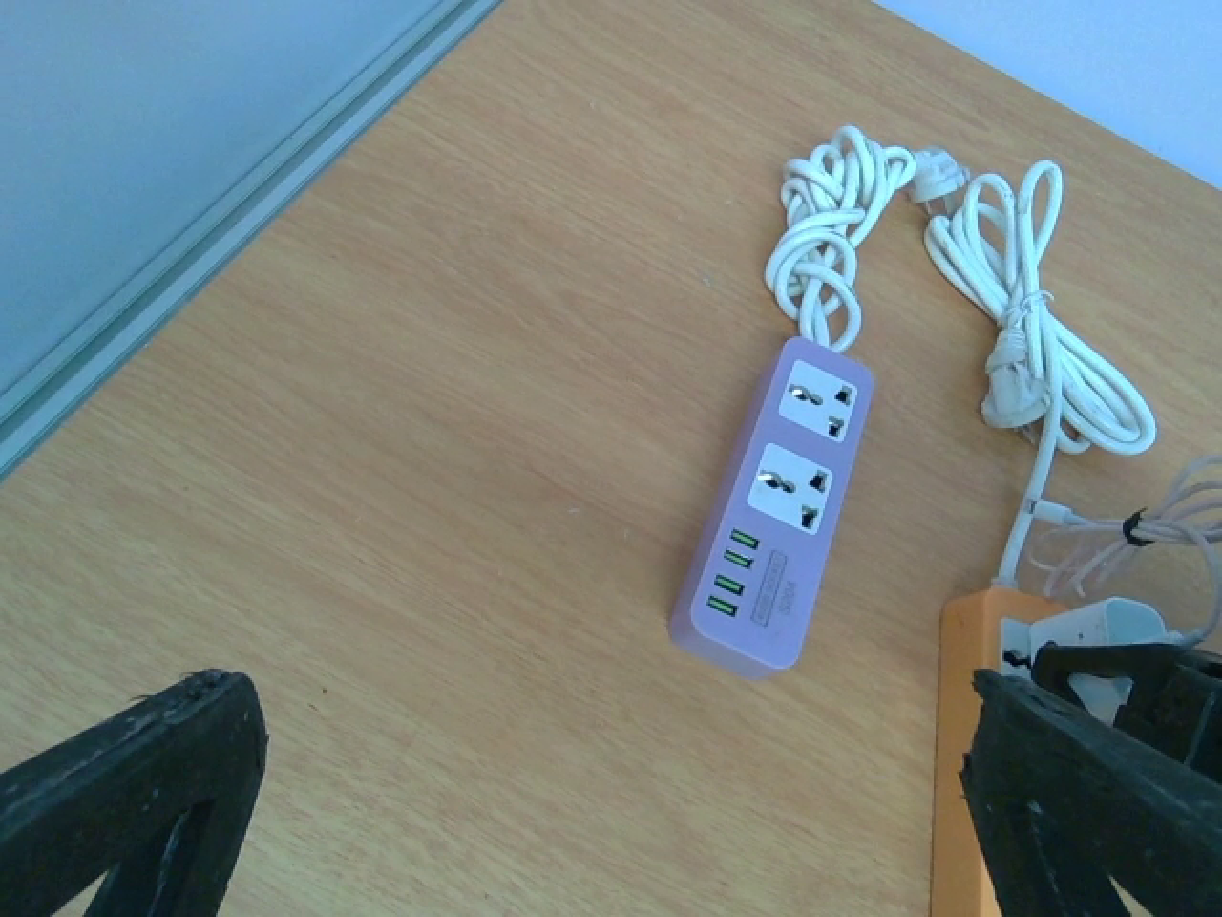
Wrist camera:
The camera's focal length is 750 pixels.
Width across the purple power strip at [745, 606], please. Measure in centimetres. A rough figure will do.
5 cm.
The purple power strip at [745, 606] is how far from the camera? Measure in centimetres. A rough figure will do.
30 cm.
